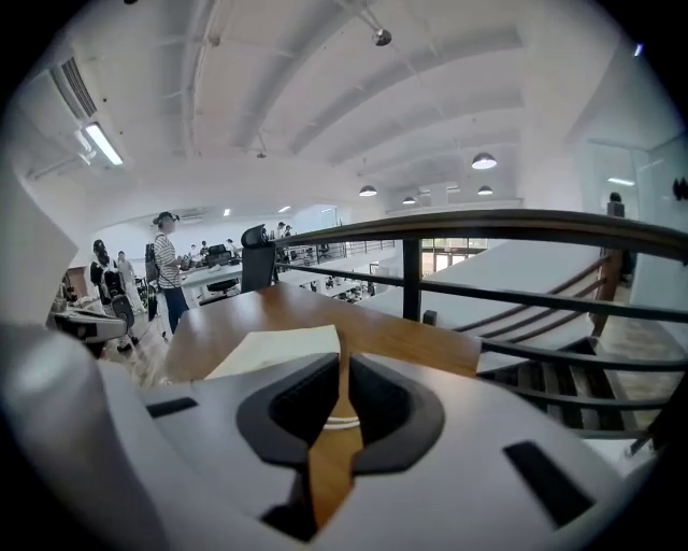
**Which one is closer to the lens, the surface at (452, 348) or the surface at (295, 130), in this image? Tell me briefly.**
The surface at (452, 348) is nearer the lens.

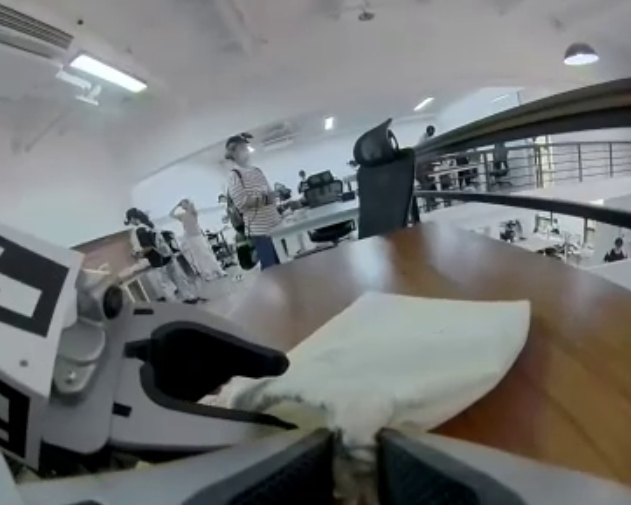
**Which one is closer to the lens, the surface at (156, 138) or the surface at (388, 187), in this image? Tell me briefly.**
The surface at (388, 187) is nearer the lens.

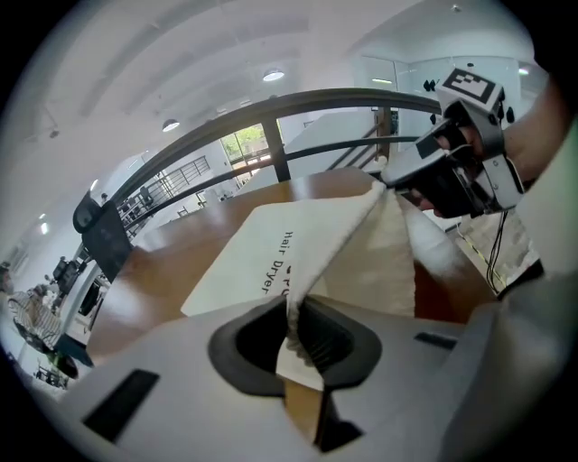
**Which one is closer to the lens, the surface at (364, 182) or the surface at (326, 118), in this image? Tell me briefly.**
The surface at (364, 182) is nearer the lens.

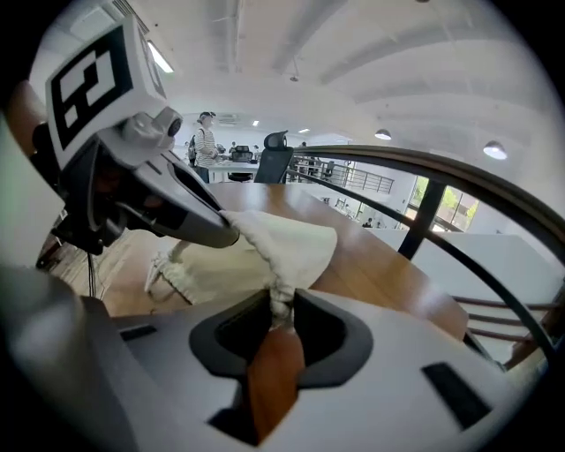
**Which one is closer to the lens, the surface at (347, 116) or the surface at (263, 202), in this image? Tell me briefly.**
The surface at (263, 202) is nearer the lens.

